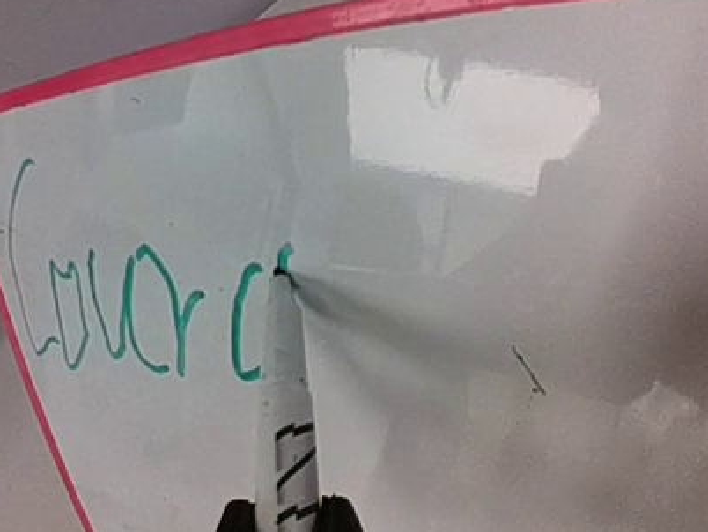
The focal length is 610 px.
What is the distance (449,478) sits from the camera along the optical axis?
0.128 meters

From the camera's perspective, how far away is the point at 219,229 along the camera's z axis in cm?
13.4

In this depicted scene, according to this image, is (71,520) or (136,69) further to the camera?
(71,520)

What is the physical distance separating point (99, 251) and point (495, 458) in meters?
0.116

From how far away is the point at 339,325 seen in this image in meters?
0.127

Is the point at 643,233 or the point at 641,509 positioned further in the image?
the point at 641,509

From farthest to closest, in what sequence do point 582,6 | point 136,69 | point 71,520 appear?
point 71,520
point 136,69
point 582,6

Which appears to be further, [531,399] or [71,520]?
[71,520]

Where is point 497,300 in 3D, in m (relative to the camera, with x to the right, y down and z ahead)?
(0.026, 0.006, 0.108)

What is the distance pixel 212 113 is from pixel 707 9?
9.6cm

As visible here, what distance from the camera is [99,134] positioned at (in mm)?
141

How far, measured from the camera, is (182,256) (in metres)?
0.143

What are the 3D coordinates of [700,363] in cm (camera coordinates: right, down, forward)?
(6.2, 1.8, 9.6)

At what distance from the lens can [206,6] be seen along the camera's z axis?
0.623m

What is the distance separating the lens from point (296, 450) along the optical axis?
9.8cm

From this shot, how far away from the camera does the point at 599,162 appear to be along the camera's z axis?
0.090m

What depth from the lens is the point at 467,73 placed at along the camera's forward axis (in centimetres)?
9.3

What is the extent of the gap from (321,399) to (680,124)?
95 mm

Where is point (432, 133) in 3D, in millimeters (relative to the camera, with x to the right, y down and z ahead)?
(13, -22, 100)

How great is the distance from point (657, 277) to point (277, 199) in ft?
0.244

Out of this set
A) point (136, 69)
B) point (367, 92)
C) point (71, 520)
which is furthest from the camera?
point (71, 520)

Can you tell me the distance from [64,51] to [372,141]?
55.1 cm

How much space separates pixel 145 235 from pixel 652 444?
125 millimetres
